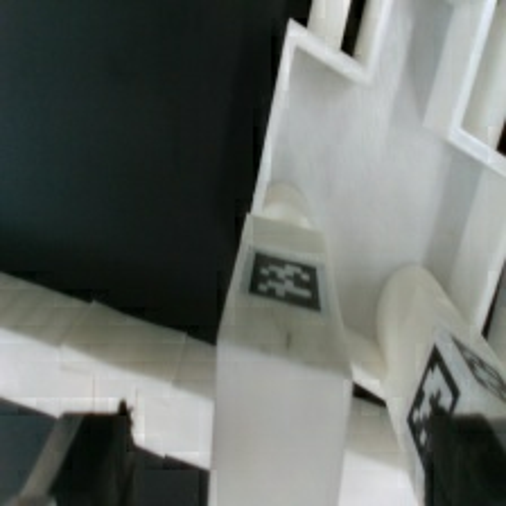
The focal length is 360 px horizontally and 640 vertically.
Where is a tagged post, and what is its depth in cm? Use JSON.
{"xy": [283, 339], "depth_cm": 7.9}
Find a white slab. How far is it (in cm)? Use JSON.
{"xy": [373, 159], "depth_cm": 16.8}
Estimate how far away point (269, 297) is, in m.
0.092
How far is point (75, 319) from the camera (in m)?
0.172
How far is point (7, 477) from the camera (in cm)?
20.5
